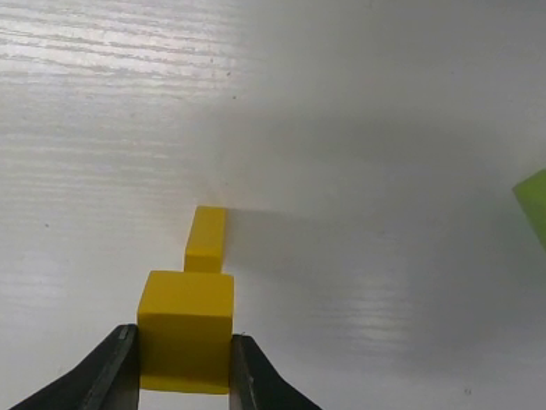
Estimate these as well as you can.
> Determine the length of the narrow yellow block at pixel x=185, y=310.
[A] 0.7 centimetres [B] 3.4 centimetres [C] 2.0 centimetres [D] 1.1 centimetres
B
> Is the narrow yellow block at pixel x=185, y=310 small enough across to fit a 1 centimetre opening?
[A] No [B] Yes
A
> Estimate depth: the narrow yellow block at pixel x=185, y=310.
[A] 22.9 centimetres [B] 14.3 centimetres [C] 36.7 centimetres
B
